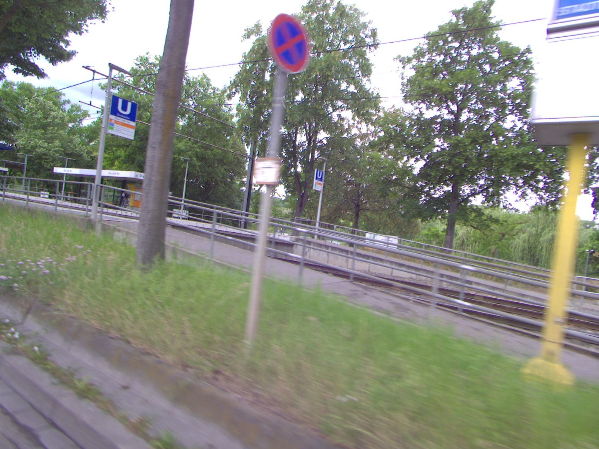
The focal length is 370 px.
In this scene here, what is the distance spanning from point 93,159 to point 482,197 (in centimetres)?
5166

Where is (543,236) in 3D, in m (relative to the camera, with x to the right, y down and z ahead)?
(34.21, 1.56, 49.88)

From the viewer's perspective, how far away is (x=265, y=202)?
9.31ft

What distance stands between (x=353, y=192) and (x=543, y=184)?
48.3 feet

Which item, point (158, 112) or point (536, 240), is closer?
point (158, 112)

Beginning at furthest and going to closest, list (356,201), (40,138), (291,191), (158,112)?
(40,138) > (356,201) > (291,191) > (158,112)

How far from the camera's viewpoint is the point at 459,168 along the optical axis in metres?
15.9

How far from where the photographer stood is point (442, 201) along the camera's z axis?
18.7 m

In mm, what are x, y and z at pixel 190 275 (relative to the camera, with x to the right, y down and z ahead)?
(-1367, 630, 4742)

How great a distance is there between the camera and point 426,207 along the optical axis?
18621 millimetres

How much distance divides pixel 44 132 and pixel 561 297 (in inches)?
2340

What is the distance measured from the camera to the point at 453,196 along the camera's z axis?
18177mm

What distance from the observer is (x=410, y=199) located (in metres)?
19.9

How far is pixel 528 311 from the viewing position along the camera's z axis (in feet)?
31.3

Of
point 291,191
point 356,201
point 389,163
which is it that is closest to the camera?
point 389,163

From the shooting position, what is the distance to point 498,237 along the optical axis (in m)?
40.7

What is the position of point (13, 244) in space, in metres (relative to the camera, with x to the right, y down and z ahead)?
(-3.70, 0.25, 5.01)

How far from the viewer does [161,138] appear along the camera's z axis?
529cm

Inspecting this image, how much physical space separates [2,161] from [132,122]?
165 feet

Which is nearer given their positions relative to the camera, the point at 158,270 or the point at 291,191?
the point at 158,270

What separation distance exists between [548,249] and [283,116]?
57996mm

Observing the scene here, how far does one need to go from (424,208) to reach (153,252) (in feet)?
50.5

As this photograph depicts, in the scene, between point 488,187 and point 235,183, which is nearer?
point 488,187
